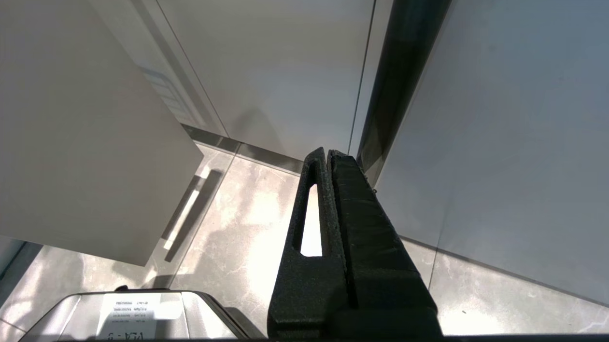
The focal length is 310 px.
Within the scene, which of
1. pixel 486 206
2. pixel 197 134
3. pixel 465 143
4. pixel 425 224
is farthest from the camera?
pixel 197 134

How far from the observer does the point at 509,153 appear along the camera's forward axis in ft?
1.243

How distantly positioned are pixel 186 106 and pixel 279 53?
40.3cm

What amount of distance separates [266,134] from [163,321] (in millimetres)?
463

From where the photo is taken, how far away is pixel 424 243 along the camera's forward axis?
817mm

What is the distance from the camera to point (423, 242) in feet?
2.686

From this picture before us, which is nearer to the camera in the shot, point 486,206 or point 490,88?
point 490,88

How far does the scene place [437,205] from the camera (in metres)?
0.583

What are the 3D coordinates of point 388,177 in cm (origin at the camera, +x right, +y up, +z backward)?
(15.0, -1.1, -55.8)

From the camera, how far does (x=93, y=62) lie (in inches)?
19.16

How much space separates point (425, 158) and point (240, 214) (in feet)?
1.817

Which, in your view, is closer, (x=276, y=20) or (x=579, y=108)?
(x=579, y=108)

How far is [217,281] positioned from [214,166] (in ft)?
1.083

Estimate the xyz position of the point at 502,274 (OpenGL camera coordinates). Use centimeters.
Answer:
(49.1, -25.8, -76.3)

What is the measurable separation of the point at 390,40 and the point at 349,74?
0.333 feet

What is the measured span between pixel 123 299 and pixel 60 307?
12.6cm

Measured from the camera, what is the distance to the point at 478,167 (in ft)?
1.402

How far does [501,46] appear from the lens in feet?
0.857

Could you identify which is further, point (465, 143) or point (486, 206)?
point (486, 206)

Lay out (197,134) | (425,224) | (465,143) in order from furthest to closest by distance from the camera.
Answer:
(197,134), (425,224), (465,143)

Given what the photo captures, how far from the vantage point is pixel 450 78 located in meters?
0.312

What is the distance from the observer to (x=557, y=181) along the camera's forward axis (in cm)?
38.9

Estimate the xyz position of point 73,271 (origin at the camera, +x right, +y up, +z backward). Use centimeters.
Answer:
(-63.5, -27.7, -84.6)
